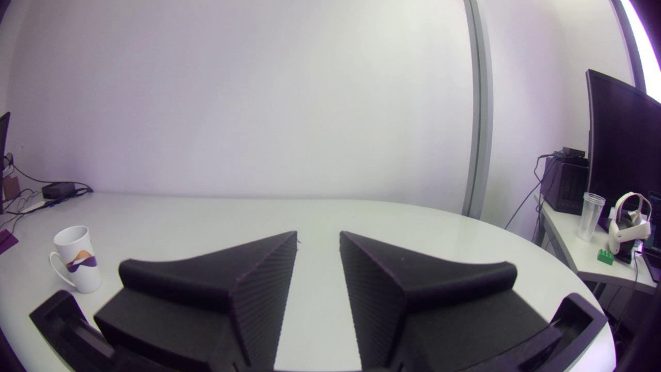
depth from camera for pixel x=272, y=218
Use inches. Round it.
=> approximately 24 in
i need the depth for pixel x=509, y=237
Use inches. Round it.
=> approximately 18 in
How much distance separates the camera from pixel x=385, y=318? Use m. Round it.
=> approximately 0.07 m
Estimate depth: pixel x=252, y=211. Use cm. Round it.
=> approximately 66 cm
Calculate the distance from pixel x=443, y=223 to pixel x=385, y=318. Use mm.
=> approximately 606 mm
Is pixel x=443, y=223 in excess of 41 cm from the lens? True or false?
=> true
